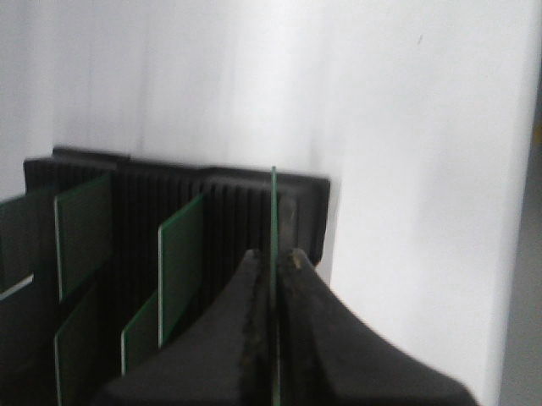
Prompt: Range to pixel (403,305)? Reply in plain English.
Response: It's about 256 mm away.

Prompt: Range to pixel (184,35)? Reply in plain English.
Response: It's about 310 mm away.

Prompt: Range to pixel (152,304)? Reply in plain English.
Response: It's about 265 mm away.

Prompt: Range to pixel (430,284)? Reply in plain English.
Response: It's about 248 mm away.

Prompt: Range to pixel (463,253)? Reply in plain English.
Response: It's about 239 mm away.

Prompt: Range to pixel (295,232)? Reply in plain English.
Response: It's about 247 mm away.

